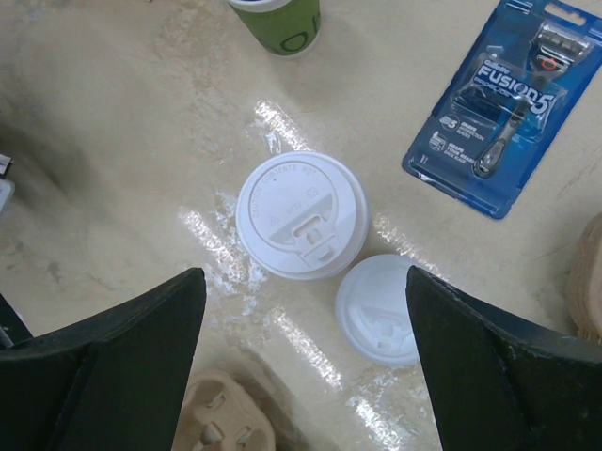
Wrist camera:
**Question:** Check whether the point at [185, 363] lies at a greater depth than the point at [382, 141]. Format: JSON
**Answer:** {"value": false}

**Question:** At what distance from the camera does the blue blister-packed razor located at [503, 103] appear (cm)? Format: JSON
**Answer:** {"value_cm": 31.5}

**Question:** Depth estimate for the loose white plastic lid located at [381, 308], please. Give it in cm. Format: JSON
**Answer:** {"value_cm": 32.4}

